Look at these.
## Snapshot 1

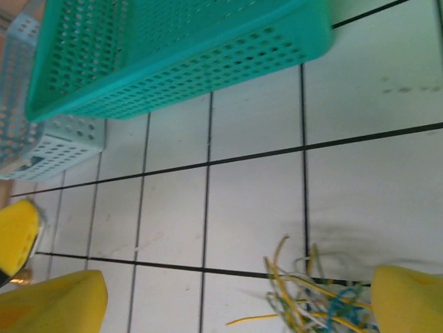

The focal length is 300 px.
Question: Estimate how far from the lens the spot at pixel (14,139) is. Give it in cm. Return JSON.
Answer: {"answer_cm": 51.2}

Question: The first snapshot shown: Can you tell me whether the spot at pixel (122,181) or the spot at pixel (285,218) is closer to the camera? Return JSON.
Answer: {"answer": "spot at pixel (285,218)"}

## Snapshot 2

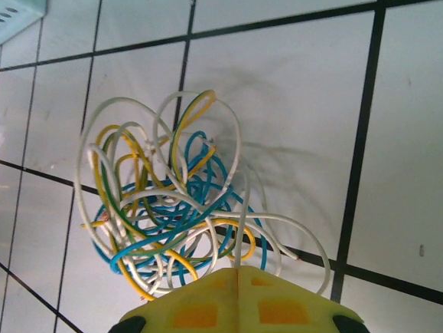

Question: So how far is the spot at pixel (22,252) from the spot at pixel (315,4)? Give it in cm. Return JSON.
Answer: {"answer_cm": 30.6}

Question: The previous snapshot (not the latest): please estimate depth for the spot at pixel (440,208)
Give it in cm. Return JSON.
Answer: {"answer_cm": 17.6}

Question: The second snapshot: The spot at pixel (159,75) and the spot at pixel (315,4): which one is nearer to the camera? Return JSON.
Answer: {"answer": "spot at pixel (315,4)"}

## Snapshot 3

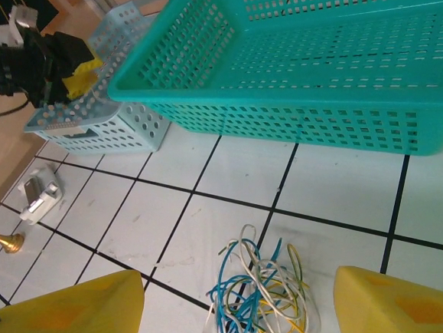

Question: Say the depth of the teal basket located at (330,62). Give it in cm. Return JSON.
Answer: {"answer_cm": 34.5}

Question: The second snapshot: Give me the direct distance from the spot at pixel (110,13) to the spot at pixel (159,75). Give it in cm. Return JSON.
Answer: {"answer_cm": 8.1}

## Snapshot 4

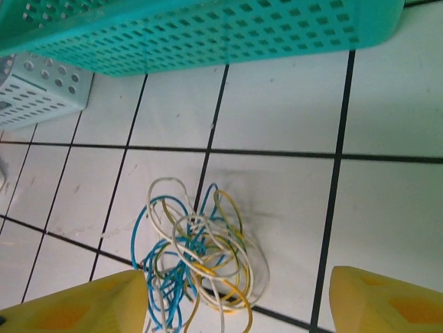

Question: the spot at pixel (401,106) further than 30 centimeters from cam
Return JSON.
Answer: {"answer": false}

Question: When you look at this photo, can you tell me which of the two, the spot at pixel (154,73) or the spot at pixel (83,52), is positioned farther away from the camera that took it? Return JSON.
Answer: {"answer": "spot at pixel (154,73)"}

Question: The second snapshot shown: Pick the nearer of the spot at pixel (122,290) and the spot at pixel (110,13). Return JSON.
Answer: {"answer": "spot at pixel (122,290)"}

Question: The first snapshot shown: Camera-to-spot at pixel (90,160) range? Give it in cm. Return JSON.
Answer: {"answer_cm": 44.1}

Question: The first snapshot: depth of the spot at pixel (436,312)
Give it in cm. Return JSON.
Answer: {"answer_cm": 6.2}

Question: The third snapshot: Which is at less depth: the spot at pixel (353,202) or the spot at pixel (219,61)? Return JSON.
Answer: {"answer": "spot at pixel (353,202)"}

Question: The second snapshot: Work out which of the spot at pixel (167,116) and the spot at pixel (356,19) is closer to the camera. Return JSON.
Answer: {"answer": "spot at pixel (356,19)"}

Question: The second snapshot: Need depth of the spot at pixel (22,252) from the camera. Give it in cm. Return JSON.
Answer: {"answer_cm": 27.8}

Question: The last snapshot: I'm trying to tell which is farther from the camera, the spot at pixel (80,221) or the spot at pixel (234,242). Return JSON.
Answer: {"answer": "spot at pixel (80,221)"}

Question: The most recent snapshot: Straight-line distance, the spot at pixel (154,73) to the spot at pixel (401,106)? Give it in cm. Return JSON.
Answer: {"answer_cm": 22.3}

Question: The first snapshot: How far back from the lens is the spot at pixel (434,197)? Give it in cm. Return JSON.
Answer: {"answer_cm": 17.9}

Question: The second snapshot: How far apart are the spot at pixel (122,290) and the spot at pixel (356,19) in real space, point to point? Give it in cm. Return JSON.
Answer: {"answer_cm": 19.1}

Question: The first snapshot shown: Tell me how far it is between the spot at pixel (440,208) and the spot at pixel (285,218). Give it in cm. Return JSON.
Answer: {"answer_cm": 10.2}

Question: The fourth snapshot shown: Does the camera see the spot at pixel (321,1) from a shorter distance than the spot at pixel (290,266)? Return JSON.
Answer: {"answer": true}

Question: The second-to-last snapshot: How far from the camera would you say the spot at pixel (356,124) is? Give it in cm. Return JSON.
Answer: {"answer_cm": 21.9}

